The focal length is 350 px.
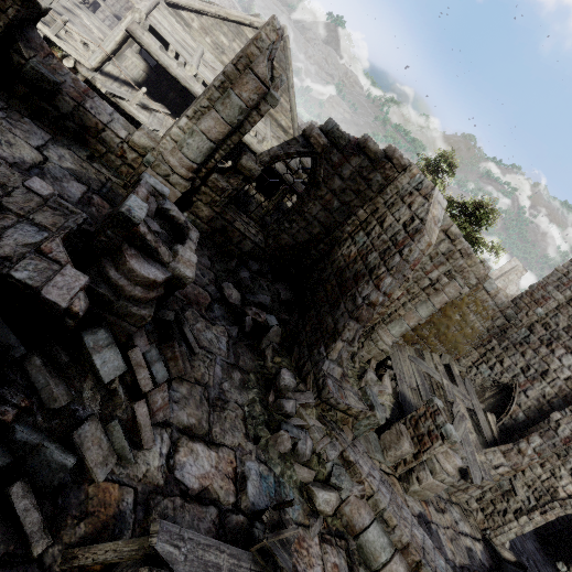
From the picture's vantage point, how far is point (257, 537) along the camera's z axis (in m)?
5.75

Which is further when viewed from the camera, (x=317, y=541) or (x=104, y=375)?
(x=317, y=541)

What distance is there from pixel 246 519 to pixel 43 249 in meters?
4.84

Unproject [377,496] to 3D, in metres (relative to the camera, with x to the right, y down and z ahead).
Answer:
(1.91, 4.29, 7.47)

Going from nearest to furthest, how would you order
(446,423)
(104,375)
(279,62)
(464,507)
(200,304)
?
(104,375) < (200,304) < (446,423) < (464,507) < (279,62)

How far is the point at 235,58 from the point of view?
7.89m

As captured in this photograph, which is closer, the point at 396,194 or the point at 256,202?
the point at 396,194

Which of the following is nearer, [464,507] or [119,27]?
[119,27]

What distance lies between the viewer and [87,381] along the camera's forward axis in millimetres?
4747

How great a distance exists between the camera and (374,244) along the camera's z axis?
9844mm

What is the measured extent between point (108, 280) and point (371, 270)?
6495mm

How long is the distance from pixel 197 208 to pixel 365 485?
26.5 feet

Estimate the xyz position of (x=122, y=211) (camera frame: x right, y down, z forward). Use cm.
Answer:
(-206, -97, 459)

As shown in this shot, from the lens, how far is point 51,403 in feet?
13.9

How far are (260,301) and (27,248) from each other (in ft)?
20.5

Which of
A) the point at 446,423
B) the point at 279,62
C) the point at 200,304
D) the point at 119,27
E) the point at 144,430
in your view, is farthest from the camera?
the point at 279,62

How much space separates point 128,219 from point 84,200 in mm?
3756

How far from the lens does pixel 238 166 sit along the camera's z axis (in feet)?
31.3

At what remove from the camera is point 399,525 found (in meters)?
7.30

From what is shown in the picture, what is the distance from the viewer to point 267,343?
919cm

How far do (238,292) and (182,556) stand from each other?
6085 mm

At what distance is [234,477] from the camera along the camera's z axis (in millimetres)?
6108

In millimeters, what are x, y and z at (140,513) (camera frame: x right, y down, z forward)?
(-1767, 2769, 4689)
